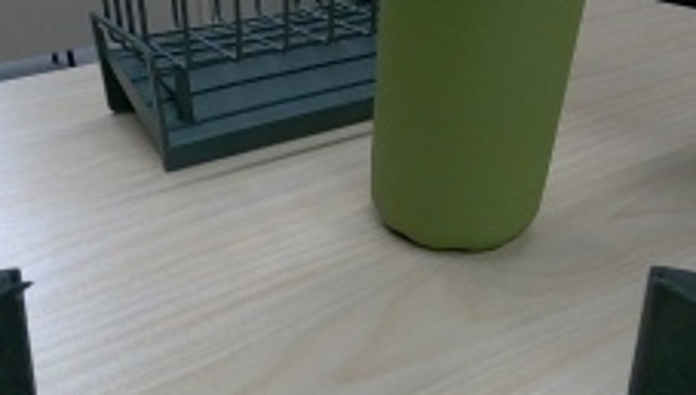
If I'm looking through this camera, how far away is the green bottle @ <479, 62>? Its depth is about 9.0 inches.
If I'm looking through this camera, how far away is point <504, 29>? Its depth is about 8.8 inches.
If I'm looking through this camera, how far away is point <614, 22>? Its depth is about 23.4 inches.
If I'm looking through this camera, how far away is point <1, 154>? Its depth is about 13.3 inches.
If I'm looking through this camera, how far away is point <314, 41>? Its depth is about 16.4 inches.
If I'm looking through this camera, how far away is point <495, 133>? Its depth is about 9.5 inches.
